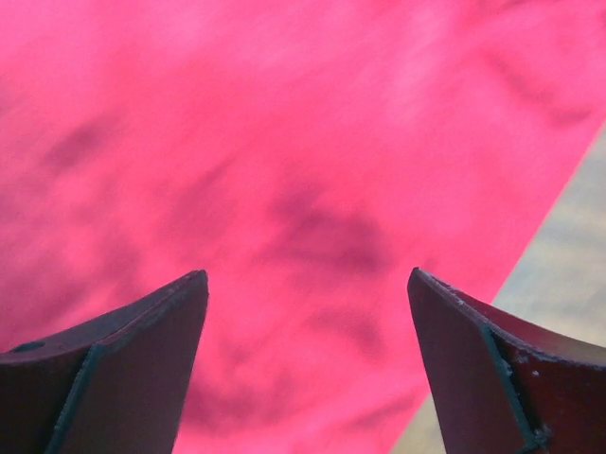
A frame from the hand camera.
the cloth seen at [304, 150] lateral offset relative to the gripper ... Left: 2 mm
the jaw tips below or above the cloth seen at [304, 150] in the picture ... Below
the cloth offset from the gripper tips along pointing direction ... 84 mm
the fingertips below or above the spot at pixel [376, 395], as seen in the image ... Above
